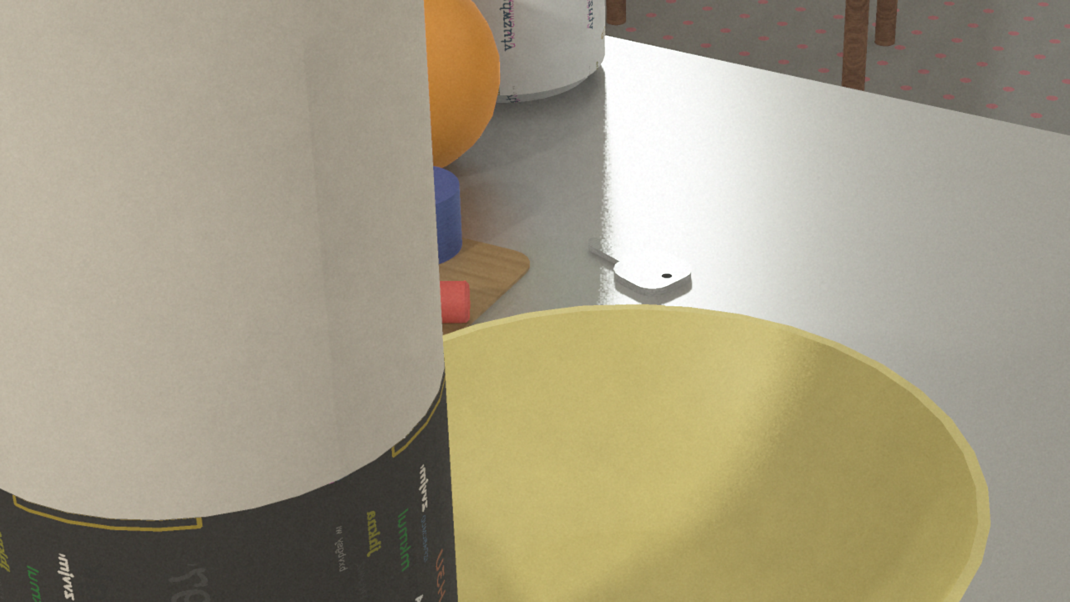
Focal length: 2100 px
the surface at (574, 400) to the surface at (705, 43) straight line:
2357 millimetres
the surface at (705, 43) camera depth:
2913 millimetres
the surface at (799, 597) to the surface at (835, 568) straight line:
12 millimetres
